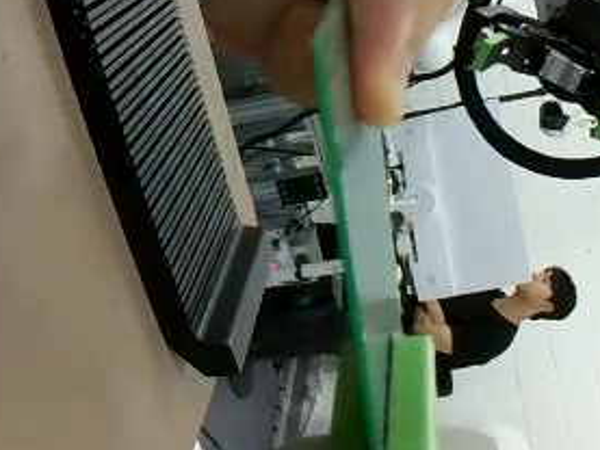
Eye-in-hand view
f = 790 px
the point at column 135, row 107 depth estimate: 52.9 cm
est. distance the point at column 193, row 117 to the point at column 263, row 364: 279.3 cm
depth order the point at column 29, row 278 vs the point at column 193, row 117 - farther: the point at column 193, row 117
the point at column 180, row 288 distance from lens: 56.7 cm
